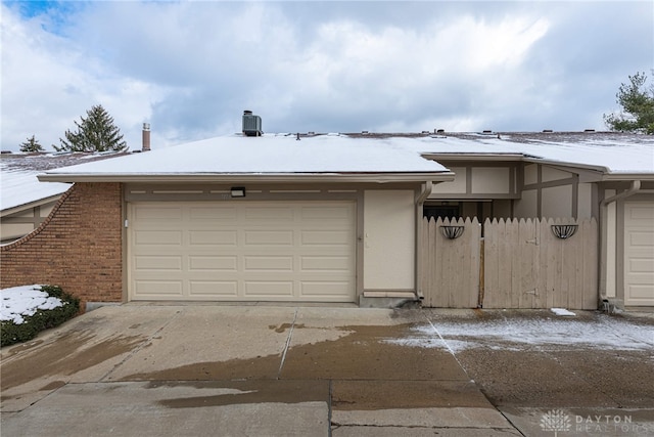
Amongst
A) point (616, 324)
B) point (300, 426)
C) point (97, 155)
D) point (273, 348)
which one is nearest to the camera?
point (300, 426)

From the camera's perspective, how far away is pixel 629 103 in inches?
834

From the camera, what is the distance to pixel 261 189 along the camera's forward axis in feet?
23.3

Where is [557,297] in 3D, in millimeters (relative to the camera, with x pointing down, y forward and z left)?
(1522, 6852, -4458)

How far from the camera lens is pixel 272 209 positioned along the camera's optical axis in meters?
7.23

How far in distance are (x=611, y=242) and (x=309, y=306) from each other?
597 centimetres

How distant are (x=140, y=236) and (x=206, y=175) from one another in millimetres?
2177

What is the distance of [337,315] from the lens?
21.1ft

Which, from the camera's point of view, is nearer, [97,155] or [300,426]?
[300,426]

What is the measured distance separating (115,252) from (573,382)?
7.75 meters

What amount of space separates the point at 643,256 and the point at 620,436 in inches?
211

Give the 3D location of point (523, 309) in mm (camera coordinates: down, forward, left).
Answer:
(1749, 6812, -3784)

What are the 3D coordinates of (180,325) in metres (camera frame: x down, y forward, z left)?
(1.81, 5.97, 2.47)

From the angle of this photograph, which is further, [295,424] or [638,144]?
[638,144]

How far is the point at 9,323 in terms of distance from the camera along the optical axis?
5.43 meters

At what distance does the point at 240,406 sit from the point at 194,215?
15.1ft

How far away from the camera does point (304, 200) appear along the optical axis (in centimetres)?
707

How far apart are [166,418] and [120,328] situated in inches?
127

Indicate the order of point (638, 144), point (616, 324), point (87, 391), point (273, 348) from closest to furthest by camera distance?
1. point (87, 391)
2. point (273, 348)
3. point (616, 324)
4. point (638, 144)

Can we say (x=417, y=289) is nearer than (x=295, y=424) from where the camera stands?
No

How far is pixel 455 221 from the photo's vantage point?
22.4 feet

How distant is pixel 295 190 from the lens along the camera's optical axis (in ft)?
23.2

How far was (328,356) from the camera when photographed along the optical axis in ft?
15.6
